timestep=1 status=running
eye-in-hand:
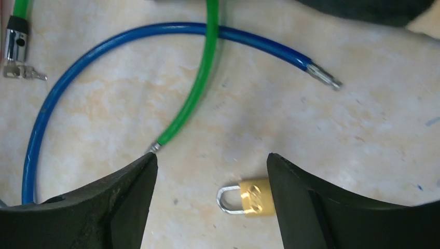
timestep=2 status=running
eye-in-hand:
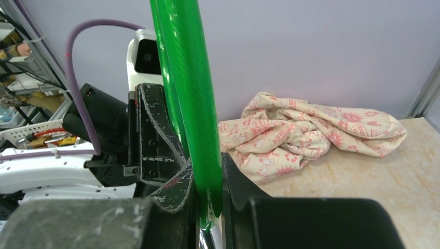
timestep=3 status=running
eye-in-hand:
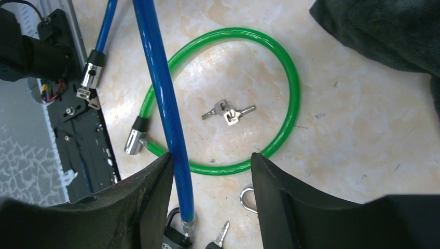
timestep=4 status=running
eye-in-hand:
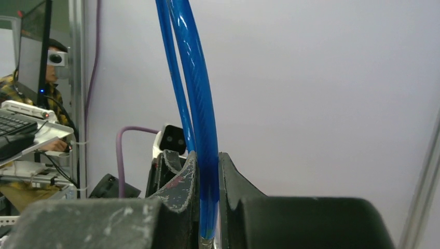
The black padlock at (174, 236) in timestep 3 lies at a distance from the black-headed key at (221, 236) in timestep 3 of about 2.6 inches.
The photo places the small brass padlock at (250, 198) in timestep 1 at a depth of 8.6 inches.
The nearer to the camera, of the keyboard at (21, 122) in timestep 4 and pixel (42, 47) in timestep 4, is pixel (42, 47) in timestep 4.
